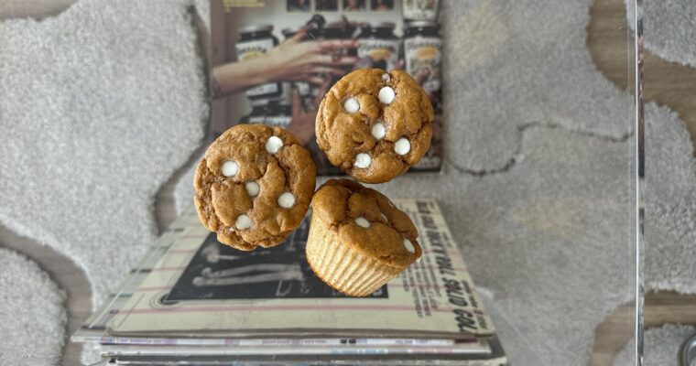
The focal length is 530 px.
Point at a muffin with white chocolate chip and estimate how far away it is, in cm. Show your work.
Pixel: (254, 186)
Endpoints: (223, 242), (284, 130)
Apparent size = √((284 − 223)² + (242 − 130)²) = 128 px
Physical size ≈ 7.1 cm
Depth = focal length × physical size ÷ apparent size = 530 × 7.1 ÷ 128 = 29.4 cm
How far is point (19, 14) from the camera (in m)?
0.414
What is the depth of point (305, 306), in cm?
38.2
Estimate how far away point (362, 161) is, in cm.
29.6
